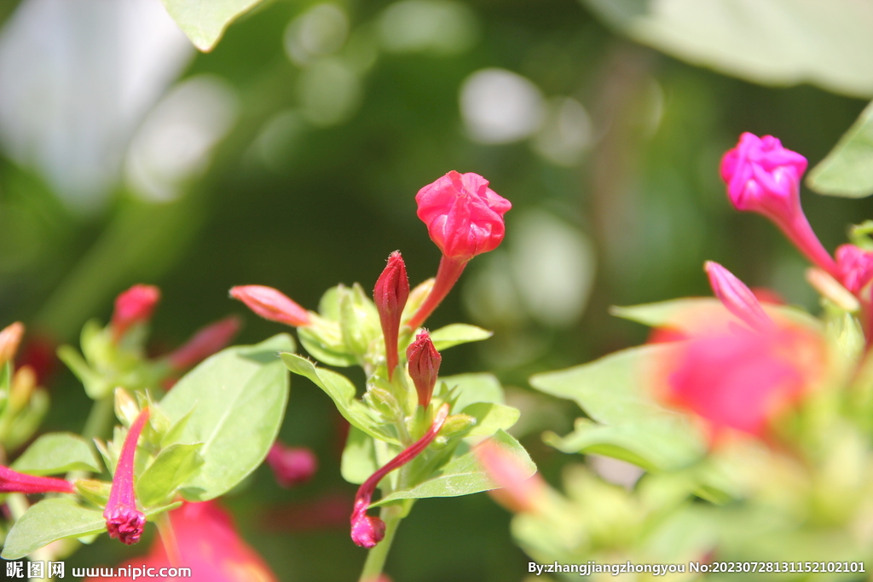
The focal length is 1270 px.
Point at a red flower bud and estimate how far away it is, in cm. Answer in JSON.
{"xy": [365, 493], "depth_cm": 27.1}
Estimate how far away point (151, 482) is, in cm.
27.6
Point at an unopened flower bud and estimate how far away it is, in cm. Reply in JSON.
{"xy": [773, 189], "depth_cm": 30.5}
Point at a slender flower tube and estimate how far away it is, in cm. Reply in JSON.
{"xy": [459, 227], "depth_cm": 28.1}
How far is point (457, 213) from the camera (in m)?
0.28
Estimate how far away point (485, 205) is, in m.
0.28
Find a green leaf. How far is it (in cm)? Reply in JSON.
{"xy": [624, 410], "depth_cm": 29.0}
